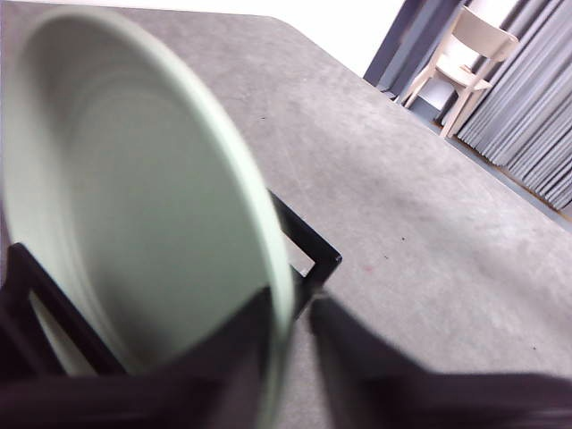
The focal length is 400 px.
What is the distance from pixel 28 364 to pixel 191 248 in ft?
0.284

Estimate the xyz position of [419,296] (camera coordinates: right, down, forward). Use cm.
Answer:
(13.1, 8.4, 42.1)

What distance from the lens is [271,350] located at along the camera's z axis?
11.6cm

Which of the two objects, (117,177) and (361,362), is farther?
(117,177)

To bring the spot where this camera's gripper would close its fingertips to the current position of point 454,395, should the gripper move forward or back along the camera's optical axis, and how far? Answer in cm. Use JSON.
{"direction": "back", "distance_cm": 7.0}

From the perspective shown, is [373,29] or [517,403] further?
[373,29]

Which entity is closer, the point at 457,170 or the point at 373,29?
the point at 457,170

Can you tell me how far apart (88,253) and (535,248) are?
61.6 centimetres

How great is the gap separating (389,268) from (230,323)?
13.84 inches

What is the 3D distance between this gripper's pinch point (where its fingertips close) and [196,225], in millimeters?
61

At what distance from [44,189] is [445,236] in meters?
0.455

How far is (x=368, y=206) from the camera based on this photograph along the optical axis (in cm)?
50.2

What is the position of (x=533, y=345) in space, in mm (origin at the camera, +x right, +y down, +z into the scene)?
(259, 141, 440)

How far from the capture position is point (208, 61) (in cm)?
60.4

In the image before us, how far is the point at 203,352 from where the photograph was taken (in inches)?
3.45

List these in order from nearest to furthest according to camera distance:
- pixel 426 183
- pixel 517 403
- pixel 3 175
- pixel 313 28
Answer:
pixel 517 403 < pixel 3 175 < pixel 426 183 < pixel 313 28

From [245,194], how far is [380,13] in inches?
50.45

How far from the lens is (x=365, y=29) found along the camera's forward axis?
4.001ft

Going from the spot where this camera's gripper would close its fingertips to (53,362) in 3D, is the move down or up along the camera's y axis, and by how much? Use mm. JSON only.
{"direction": "down", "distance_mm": 41}

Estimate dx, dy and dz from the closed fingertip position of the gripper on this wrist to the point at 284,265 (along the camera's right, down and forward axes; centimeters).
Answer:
(-0.4, -1.4, 0.3)

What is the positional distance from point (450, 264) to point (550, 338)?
0.135 metres

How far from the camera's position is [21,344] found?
17.6 centimetres

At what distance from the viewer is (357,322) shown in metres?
0.101

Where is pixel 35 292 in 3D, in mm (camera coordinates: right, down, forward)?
(-127, 38, 200)

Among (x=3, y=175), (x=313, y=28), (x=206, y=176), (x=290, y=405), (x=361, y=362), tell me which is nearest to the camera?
(x=361, y=362)

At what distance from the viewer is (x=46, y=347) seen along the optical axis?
0.198m

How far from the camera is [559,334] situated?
0.475 m
